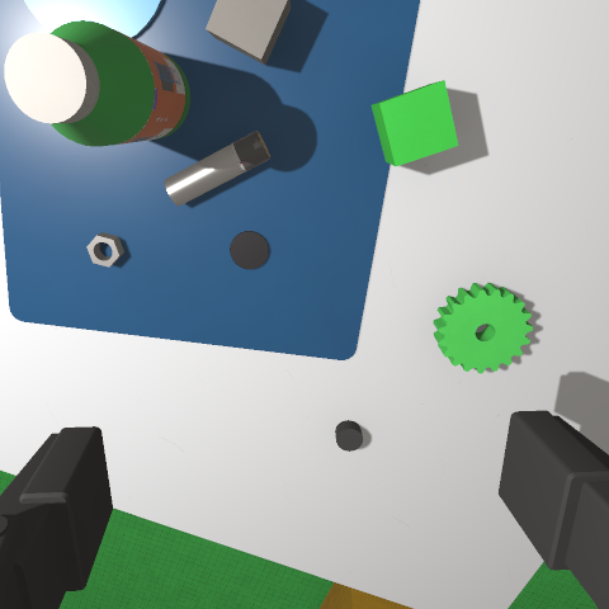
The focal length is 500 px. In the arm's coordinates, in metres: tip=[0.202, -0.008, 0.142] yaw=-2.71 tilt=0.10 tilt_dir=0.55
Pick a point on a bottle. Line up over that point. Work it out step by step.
Bottle: at (97, 85)
Spot straight below the gripper: (302, 226)
Gap right in the picture ≈ -0.079 m
Gap up in the picture ≈ 0.079 m
Picture right, in the arm's axes = (cos(yaw), sin(yaw)) = (cos(-2.71), sin(-2.71)) = (-0.908, -0.418)
Picture up, in the arm's axes = (-sin(yaw), cos(yaw)) = (0.418, -0.908)
Move = gap right · picture right + gap up · picture up = -0.079 · (-0.908, -0.418) + 0.079 · (0.418, -0.908) = (0.105, -0.039) m
Target = tip + move = (0.202, -0.008) + (0.105, -0.039) = (0.307, -0.047) m
Distance to move = √(0.105² + (-0.039)²) = 0.112 m
Lined up to begin with (within 0.02 m)? 0.112 ≥ 0.02, so no
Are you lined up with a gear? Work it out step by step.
Gear: at (486, 341)
Spot straight below the gripper: (302, 226)
Gap right in the picture ≈ 0.120 m
Gap up in the picture ≈ -0.073 m
Picture right, in the arm's axes = (cos(yaw), sin(yaw)) = (cos(-2.71), sin(-2.71)) = (-0.908, -0.418)
Picture up, in the arm's axes = (-sin(yaw), cos(yaw)) = (0.418, -0.908)
Move = gap right · picture right + gap up · picture up = 0.120 · (-0.908, -0.418) + (-0.073) · (0.418, -0.908) = (-0.139, 0.016) m
Target = tip + move = (0.202, -0.008) + (-0.139, 0.016) = (0.063, 0.008) m
Distance to move = √((-0.139)² + 0.016²) = 0.140 m
Lined up (within 0.02 m)? 0.140 ≥ 0.02, so no
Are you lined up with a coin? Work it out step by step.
Coin: at (249, 250)
Spot straight below the gripper: (302, 226)
Gap right in the picture ≈ -0.035 m
Gap up in the picture ≈ -0.015 m
Picture right, in the arm's axes = (cos(yaw), sin(yaw)) = (cos(-2.71), sin(-2.71)) = (-0.908, -0.418)
Picture up, in the arm's axes = (-sin(yaw), cos(yaw)) = (0.418, -0.908)
Move = gap right · picture right + gap up · picture up = -0.035 · (-0.908, -0.418) + (-0.015) · (0.418, -0.908) = (0.026, 0.028) m
Target = tip + move = (0.202, -0.008) + (0.026, 0.028) = (0.228, 0.020) m
Distance to move = √(0.026² + 0.028²) = 0.038 m
Lined up (within 0.02 m)? 0.038 ≥ 0.02, so no
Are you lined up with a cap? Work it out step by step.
Cap: at (349, 435)
Spot straight below the gripper: (302, 226)
Gap right in the picture ≈ 0.035 m
Gap up in the picture ≈ -0.151 m
Picture right, in the arm's axes = (cos(yaw), sin(yaw)) = (cos(-2.71), sin(-2.71)) = (-0.908, -0.418)
Picture up, in the arm's axes = (-sin(yaw), cos(yaw)) = (0.418, -0.908)
Move = gap right · picture right + gap up · picture up = 0.035 · (-0.908, -0.418) + (-0.151) · (0.418, -0.908) = (-0.095, 0.122) m
Target = tip + move = (0.202, -0.008) + (-0.095, 0.122) = (0.107, 0.114) m
Distance to move = √((-0.095)² + 0.122²) = 0.155 m
Lined up (within 0.02 m)? 0.155 ≥ 0.02, so no
